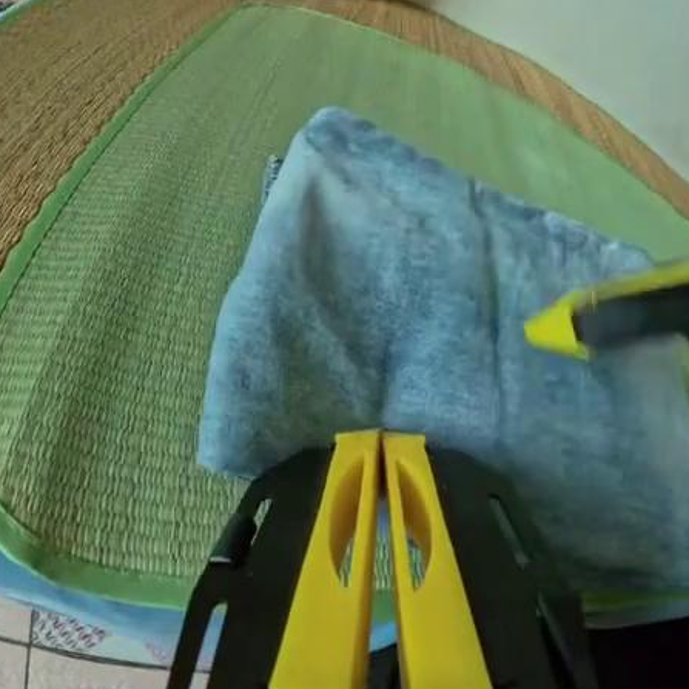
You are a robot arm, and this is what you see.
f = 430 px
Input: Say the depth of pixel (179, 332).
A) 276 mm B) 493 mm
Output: A
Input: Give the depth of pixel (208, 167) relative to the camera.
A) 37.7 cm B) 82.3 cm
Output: A
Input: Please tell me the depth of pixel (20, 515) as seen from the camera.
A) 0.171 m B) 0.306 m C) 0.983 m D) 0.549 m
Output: A
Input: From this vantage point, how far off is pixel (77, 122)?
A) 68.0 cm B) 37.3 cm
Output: B
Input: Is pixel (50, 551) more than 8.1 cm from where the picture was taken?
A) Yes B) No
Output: A
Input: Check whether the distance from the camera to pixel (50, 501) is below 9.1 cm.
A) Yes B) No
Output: B
